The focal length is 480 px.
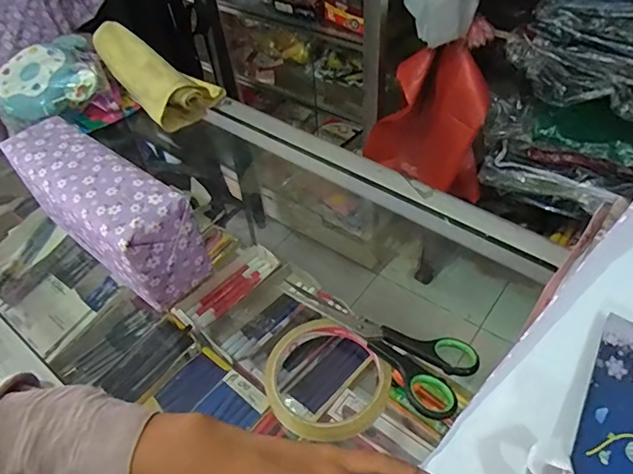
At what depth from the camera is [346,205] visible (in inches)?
61.52

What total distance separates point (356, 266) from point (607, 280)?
134.2 cm

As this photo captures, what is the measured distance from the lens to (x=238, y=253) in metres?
0.715

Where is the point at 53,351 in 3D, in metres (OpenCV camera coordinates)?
(-0.323, 0.141, 0.589)

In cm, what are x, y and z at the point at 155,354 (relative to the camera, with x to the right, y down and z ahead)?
(-19.7, 14.4, 58.6)

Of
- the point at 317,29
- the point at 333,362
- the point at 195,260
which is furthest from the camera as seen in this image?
the point at 317,29

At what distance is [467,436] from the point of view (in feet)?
0.987

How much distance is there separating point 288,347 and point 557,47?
871 millimetres

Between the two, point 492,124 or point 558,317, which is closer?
point 558,317

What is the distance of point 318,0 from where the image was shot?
1.239 metres

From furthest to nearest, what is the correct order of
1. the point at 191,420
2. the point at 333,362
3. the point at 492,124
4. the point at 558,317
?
the point at 492,124 > the point at 333,362 > the point at 558,317 > the point at 191,420

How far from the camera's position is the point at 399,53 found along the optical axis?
122.1 cm

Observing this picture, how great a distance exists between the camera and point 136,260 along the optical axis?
0.349 metres

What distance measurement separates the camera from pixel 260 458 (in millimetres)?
270

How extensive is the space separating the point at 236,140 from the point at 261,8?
390 mm

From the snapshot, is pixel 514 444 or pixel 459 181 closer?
pixel 514 444

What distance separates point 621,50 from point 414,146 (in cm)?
49.7

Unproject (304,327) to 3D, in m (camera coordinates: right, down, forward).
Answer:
(-0.009, 0.070, 0.369)

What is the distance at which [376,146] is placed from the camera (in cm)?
129.7

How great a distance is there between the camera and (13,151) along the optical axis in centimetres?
40.7

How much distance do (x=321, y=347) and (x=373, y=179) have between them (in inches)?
8.40

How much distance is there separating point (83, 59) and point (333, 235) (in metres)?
1.151

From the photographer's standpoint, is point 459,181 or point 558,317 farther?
point 459,181
